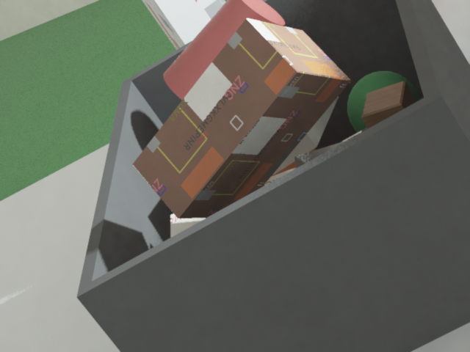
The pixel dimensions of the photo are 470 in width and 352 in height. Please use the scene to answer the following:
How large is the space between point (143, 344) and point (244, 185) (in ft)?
0.489

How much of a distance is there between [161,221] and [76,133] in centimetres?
278.9

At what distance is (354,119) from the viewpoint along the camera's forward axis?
122.9 cm

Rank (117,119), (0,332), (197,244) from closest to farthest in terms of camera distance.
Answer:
(197,244), (117,119), (0,332)

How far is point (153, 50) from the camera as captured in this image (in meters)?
4.172

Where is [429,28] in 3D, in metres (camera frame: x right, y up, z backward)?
(0.160, 0.121, -1.102)

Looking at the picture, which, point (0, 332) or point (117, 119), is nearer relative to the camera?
point (117, 119)

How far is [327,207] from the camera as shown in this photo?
3.083 ft

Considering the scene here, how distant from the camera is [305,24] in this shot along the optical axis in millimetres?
1290

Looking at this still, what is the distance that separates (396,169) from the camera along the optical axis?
0.926 m

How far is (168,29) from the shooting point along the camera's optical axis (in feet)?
4.655

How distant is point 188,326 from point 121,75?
126.28 inches

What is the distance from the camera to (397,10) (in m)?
1.283

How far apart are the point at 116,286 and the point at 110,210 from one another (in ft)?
0.426

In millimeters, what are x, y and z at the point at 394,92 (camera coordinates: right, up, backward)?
(123, 65, -1037)

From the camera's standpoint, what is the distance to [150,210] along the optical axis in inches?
46.27

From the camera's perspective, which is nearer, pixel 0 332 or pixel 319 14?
pixel 319 14

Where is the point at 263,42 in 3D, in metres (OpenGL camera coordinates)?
(0.021, 0.097, -0.974)

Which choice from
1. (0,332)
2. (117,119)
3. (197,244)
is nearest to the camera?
(197,244)

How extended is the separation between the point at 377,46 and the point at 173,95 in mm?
206

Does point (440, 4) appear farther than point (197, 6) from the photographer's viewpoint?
Yes

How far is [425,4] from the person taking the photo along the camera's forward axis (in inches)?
47.04

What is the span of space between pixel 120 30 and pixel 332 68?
3600 millimetres
